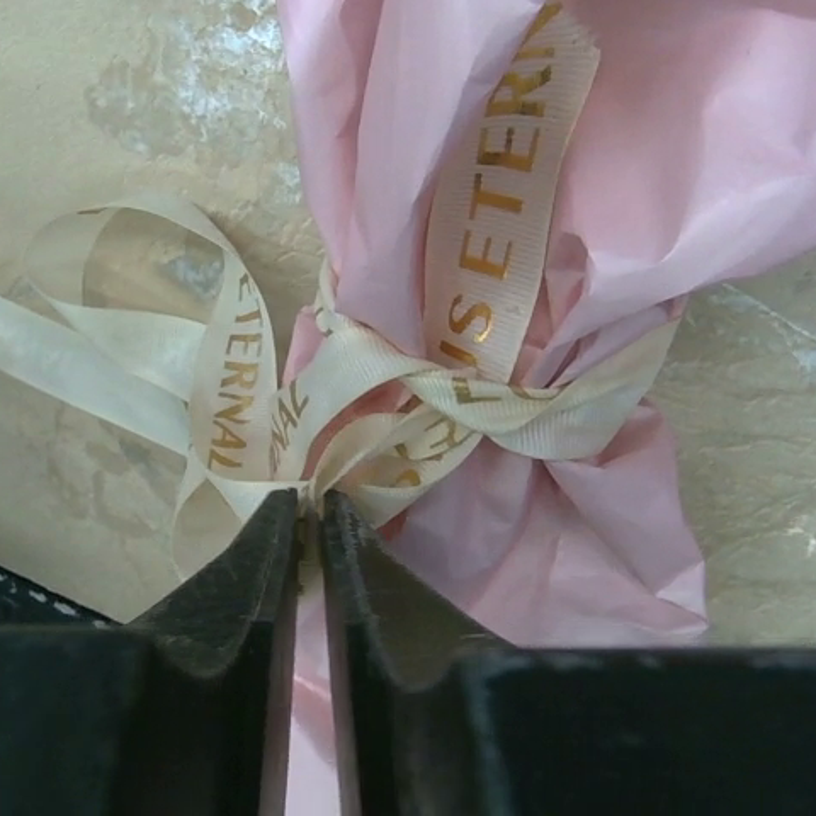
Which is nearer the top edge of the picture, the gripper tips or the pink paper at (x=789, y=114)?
the pink paper at (x=789, y=114)
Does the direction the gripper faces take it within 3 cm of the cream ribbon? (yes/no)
no
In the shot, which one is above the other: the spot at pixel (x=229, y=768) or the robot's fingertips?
the robot's fingertips
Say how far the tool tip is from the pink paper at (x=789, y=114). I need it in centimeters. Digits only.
10.5
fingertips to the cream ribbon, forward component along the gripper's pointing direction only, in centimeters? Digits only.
9.1
